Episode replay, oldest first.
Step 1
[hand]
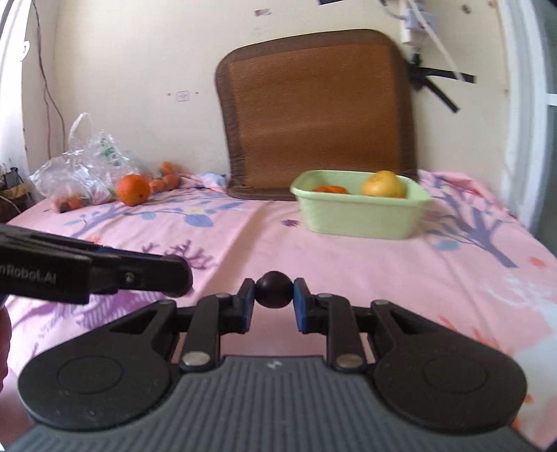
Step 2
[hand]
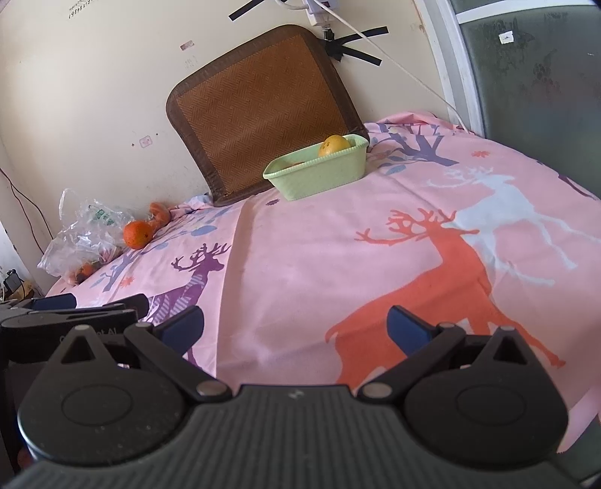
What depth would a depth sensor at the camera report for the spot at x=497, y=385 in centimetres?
approx. 4.6 centimeters
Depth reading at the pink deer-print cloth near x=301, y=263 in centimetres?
approx. 28.0 centimeters
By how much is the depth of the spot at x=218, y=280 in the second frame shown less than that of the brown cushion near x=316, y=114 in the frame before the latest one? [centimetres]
15.5 centimeters
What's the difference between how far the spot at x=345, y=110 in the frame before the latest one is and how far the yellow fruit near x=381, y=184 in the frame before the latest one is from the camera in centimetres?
approx. 9.3 centimeters
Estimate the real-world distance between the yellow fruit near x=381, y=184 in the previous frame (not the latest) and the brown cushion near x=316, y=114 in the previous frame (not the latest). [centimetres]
approx. 20.1 centimeters
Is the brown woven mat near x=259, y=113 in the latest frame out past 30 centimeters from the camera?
yes
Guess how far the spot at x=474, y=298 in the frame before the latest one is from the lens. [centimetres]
approx. 17.0 centimeters
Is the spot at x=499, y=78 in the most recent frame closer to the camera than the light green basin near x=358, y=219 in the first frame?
no
